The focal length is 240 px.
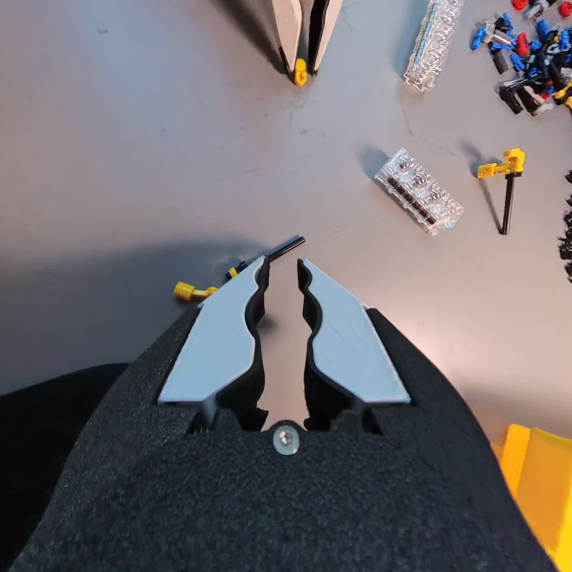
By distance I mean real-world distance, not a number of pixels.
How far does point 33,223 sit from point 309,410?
21.0 centimetres

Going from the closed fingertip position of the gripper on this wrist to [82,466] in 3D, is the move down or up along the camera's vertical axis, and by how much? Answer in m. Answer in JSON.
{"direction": "down", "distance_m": 0.053}

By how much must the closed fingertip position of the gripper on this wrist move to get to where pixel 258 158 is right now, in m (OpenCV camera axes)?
(-0.019, -0.074, 0.014)

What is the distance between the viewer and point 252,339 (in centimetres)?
8.1

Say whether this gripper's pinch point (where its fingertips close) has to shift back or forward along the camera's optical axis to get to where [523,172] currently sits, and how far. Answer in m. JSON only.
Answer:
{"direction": "forward", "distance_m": 0.054}

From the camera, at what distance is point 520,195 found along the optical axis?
0.206 meters

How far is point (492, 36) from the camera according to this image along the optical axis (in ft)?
0.647

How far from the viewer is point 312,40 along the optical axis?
0.529 ft

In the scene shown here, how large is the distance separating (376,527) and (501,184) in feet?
0.870

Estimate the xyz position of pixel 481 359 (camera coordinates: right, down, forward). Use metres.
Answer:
(0.159, 0.060, 0.196)

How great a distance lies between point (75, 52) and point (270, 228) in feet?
0.521

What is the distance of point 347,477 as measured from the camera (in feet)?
0.152

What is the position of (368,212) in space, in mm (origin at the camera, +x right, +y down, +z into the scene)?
(62, -55, 181)

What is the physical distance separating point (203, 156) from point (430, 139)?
0.176m

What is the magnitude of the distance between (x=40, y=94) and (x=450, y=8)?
28.4 cm

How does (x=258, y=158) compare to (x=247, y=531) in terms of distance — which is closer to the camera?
(x=247, y=531)

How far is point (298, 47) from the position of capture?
0.174 meters

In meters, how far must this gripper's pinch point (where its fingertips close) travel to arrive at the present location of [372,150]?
0.114

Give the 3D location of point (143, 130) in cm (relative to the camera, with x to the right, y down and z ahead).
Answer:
(-9.2, -10.0, 15.4)

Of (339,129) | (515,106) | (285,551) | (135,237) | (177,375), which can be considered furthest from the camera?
(515,106)

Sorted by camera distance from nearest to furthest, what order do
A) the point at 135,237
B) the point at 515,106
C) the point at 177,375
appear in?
1. the point at 177,375
2. the point at 135,237
3. the point at 515,106

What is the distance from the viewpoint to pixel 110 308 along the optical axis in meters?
0.149

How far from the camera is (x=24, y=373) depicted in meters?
0.140

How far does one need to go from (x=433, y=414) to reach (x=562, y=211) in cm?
27.6

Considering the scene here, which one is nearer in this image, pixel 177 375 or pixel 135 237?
pixel 177 375

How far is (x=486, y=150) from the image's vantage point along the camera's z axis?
201mm

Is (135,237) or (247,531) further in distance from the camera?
(135,237)
